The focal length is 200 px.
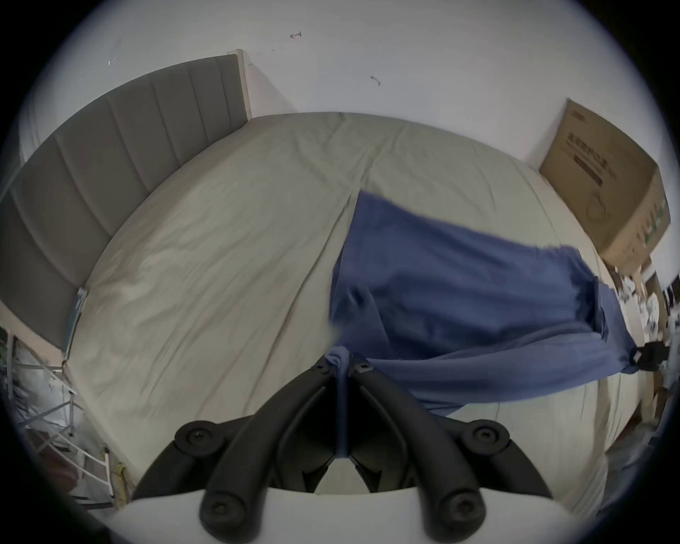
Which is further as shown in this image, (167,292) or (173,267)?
(173,267)

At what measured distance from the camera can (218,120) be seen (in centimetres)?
53.1

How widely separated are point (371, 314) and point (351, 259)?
0.070m

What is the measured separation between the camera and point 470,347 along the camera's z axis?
6.70 inches

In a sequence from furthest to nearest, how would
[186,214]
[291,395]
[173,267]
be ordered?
[186,214] → [173,267] → [291,395]

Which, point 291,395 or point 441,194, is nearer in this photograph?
point 291,395

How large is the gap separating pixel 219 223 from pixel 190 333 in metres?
0.175

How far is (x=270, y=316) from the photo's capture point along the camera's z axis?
191 millimetres

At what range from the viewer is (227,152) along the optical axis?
0.450 m

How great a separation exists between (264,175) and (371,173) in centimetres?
20.8

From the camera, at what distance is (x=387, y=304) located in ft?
0.657

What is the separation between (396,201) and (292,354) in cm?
26.2

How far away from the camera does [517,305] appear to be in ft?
0.624

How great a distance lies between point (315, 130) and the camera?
51.2 centimetres

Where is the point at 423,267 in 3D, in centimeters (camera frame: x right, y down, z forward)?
(9.9, -0.5, 22.5)

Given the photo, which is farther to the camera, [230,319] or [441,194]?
[441,194]

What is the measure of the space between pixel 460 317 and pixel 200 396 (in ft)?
0.900

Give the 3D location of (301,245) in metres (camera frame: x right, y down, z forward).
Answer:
(-0.047, -0.033, 0.244)

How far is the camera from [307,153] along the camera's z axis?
1.319 feet

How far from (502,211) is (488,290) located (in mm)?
238

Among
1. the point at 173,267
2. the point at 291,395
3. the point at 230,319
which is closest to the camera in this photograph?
the point at 291,395

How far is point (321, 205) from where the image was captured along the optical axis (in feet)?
0.951

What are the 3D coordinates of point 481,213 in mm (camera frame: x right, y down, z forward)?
(258, -108, 301)
